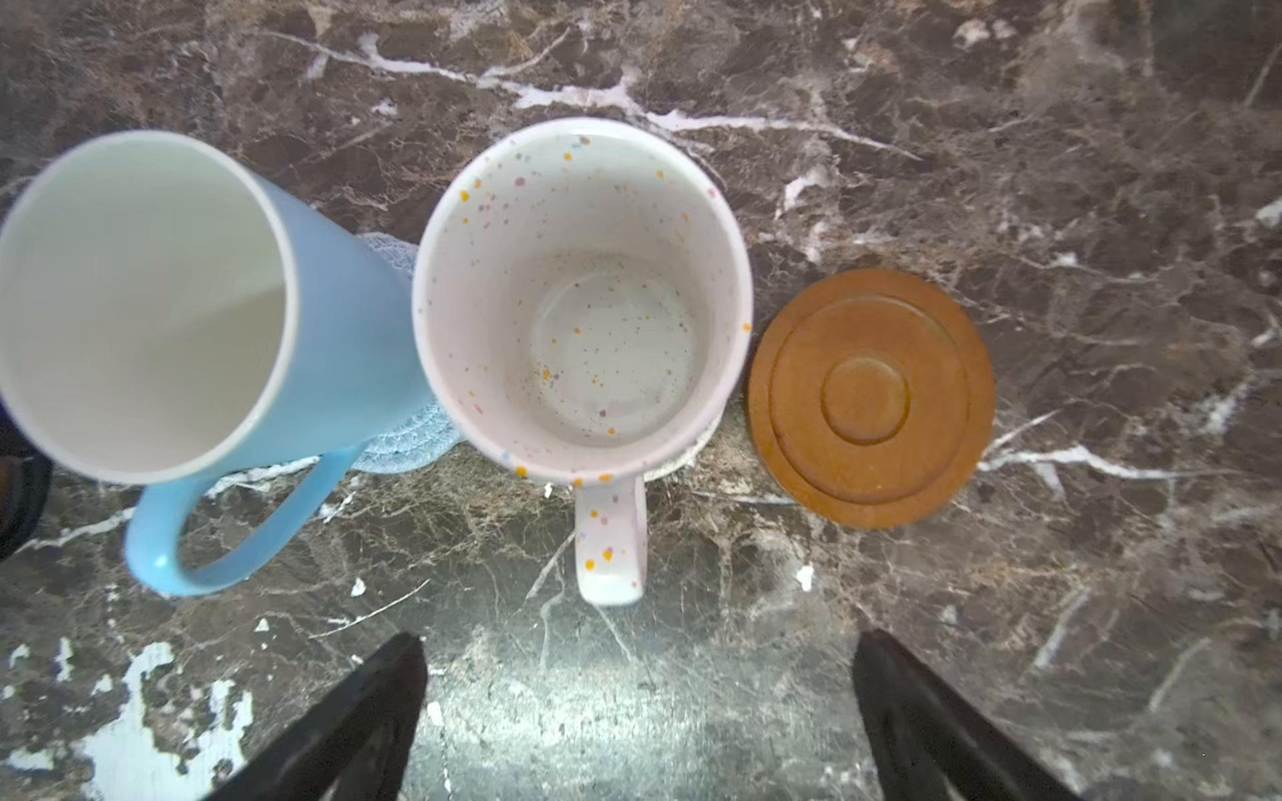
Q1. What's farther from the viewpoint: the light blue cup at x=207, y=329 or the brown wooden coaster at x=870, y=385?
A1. the brown wooden coaster

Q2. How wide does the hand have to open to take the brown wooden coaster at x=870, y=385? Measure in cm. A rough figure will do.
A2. 11 cm

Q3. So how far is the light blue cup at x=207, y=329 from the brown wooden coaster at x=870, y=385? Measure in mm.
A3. 268 mm

